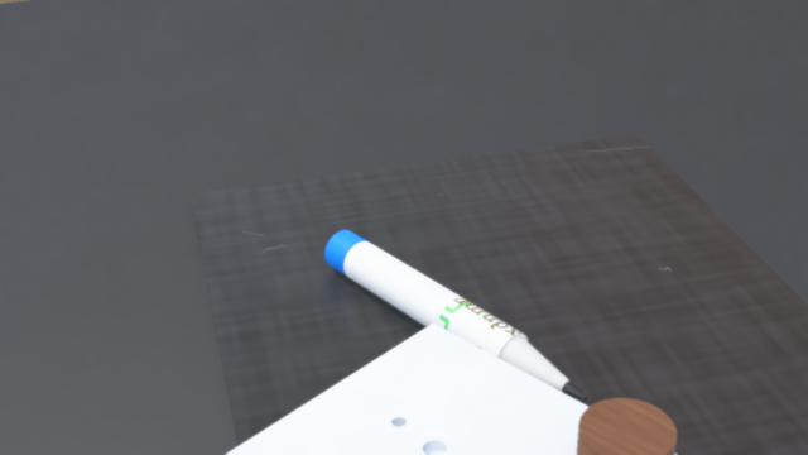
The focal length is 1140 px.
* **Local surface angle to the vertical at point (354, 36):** 90 deg
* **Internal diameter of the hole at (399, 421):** 5 mm
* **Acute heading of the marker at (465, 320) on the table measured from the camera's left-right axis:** 48 deg
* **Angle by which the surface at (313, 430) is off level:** 0 deg
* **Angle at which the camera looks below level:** 31 deg
